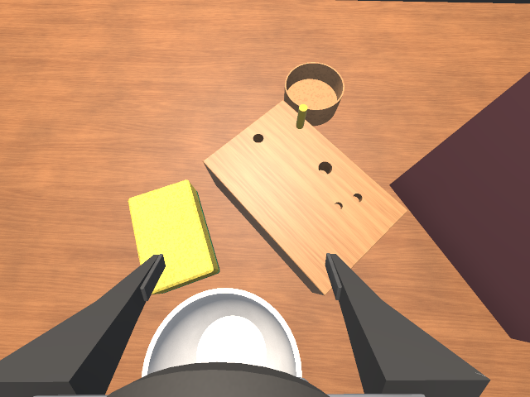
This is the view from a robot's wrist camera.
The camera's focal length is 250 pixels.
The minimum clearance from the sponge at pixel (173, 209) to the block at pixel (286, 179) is 0.8 inches.
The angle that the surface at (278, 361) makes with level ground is 57°.
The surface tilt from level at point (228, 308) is 53°.
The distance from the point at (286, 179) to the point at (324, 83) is 6.5 inches.
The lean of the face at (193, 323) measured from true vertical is 32°.
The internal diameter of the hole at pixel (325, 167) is 0.5 inches.
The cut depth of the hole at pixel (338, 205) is 0.2 inches.
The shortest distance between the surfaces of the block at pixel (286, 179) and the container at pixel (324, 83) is 0.9 inches.
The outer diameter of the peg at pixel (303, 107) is 0.3 inches.
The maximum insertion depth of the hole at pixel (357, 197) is 0.3 inches.
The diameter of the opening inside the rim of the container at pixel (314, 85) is 2.5 inches.
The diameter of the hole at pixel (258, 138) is 0.4 inches.
